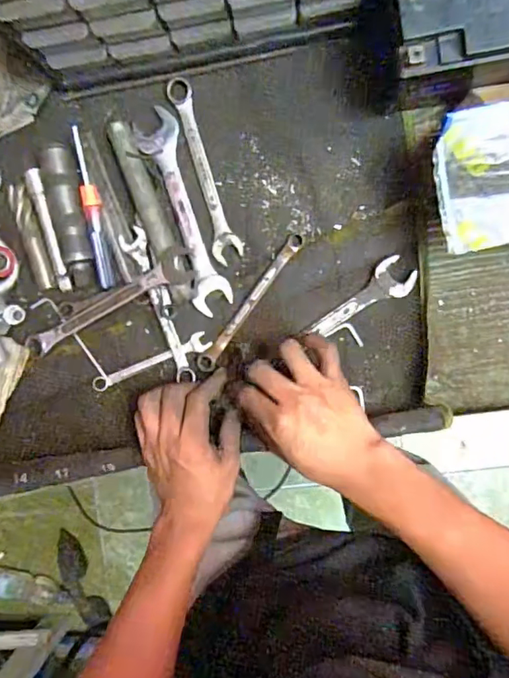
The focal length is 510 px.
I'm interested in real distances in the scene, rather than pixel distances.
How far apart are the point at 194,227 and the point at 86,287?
0.396ft

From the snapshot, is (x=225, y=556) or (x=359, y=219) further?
(x=225, y=556)

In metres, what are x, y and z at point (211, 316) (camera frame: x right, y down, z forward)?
(-0.042, -0.022, 0.501)

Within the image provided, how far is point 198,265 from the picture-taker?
19.57 inches

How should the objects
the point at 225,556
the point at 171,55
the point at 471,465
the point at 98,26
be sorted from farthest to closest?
the point at 471,465 > the point at 225,556 > the point at 171,55 > the point at 98,26

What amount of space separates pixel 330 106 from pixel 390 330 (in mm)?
217

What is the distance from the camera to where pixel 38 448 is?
51.2cm

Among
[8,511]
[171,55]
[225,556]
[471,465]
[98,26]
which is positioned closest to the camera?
[98,26]

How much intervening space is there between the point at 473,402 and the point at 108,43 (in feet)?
1.51

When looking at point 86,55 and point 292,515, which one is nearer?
point 86,55

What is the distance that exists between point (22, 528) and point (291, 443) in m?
1.19

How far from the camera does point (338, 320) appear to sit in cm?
48.3

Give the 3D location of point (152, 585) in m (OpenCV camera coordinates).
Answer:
(-0.086, 0.207, 0.425)

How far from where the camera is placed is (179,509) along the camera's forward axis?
453mm

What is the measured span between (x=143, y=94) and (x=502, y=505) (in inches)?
47.40

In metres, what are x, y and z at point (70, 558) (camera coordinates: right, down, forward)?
(-0.477, 0.568, 1.312)

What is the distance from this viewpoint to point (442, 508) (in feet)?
1.27

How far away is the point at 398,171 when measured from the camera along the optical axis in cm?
47.2

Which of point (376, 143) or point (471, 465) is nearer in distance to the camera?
point (376, 143)

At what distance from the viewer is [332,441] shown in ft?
1.39

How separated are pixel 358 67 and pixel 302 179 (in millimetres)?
107

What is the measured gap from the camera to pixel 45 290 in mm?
504

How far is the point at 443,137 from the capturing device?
0.39 m
